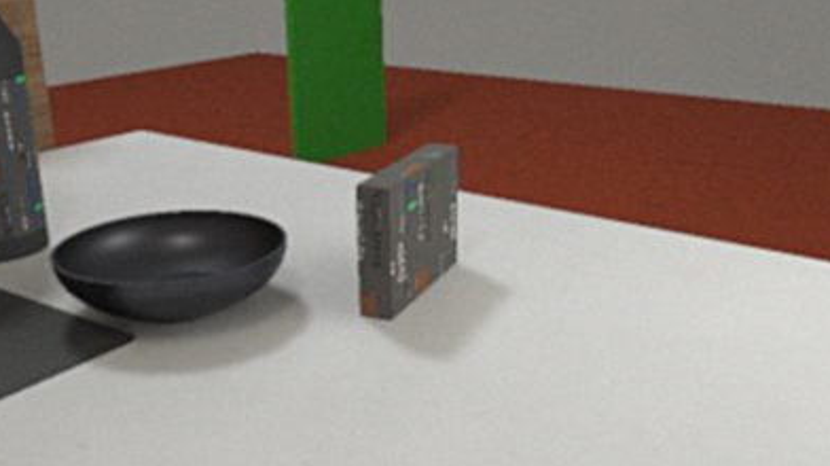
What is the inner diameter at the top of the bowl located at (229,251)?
4.9 in
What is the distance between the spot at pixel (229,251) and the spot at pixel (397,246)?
4.9 in
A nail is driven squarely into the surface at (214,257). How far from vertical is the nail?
36 deg
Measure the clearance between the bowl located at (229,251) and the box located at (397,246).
1.7 in
